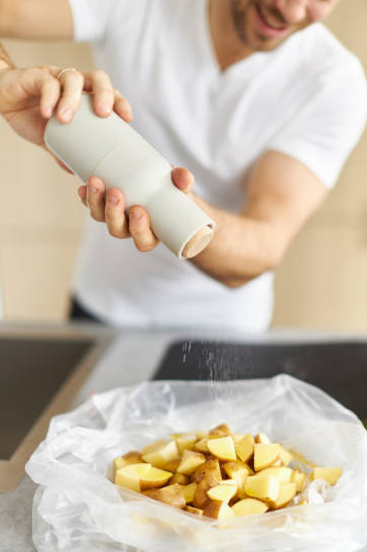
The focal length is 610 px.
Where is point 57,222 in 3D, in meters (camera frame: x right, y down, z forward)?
(-0.40, -0.17, 1.92)

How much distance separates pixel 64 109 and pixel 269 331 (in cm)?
62

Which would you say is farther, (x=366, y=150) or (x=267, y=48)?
(x=366, y=150)

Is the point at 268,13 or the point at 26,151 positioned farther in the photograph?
the point at 26,151

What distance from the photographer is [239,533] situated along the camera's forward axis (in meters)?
0.50

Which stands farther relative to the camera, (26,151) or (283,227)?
(26,151)

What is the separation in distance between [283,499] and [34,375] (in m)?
0.54

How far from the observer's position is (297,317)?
1.83 metres

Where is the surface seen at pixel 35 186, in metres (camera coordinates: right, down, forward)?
(-0.46, -0.28, 1.89)

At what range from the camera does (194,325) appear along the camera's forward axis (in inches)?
43.9

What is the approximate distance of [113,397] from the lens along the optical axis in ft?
2.42

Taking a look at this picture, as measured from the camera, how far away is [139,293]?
1.16 meters

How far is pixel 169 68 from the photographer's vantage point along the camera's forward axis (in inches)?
38.7

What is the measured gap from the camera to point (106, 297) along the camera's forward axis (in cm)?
119

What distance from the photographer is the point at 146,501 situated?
1.74 feet

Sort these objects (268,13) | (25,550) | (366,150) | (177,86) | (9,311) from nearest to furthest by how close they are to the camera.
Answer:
(25,550) < (268,13) < (177,86) < (366,150) < (9,311)

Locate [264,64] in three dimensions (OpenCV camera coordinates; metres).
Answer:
(0.13, -0.33, 0.94)

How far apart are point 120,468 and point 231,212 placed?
588 mm

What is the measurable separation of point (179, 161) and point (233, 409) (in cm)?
46

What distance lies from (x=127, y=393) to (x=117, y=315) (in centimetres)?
44

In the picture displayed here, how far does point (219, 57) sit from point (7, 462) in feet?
2.23

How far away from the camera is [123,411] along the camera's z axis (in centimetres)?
72

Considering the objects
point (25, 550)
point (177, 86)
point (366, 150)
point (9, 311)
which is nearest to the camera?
point (25, 550)
